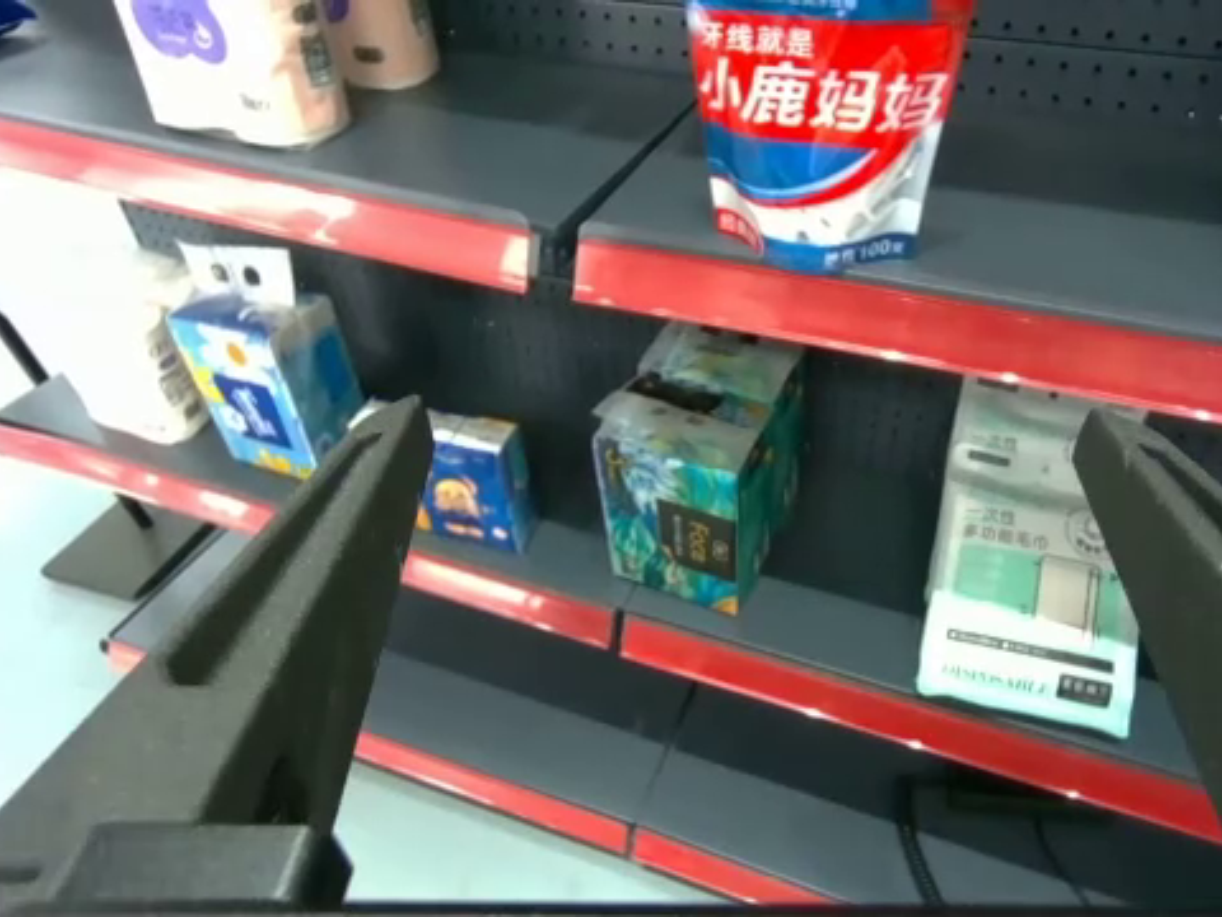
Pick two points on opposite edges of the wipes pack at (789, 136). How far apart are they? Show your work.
True size ≈ 12.7 cm
Endpoints: (706, 136), (938, 136)
Size in the image = 938 − 706 = 232 px
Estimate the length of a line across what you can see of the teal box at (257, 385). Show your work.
True size ≈ 14.6 cm
Endpoints: (209, 408), (341, 346)
Size in the image = √((341 − 209)² + (408 − 346)²) = 146 px
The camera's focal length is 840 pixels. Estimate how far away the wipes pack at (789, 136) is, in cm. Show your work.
Depth = focal length × true size ÷ size in the image = 840 × 12.7 ÷ 232 = 46.0 cm
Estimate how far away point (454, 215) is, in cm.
52.9
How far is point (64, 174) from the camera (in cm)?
61.9
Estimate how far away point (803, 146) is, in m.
0.45
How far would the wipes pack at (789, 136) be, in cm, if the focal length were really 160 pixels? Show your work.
Depth = focal length × true size ÷ size in the image = 160 × 12.7 ÷ 232 = 8.8 cm
